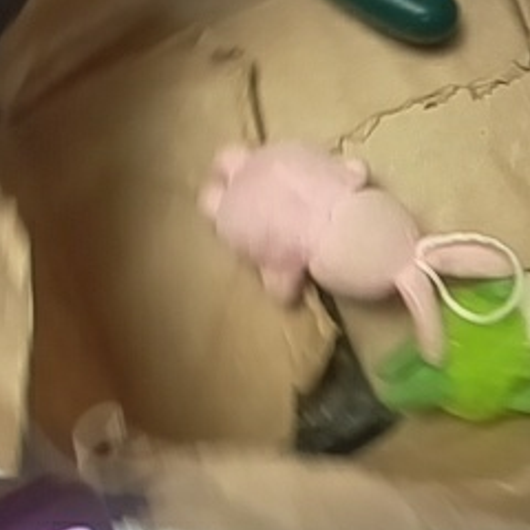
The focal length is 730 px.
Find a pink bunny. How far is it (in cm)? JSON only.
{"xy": [290, 206], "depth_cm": 22.8}
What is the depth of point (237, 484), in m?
0.144
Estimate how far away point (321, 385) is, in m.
0.255
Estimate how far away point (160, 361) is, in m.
0.265
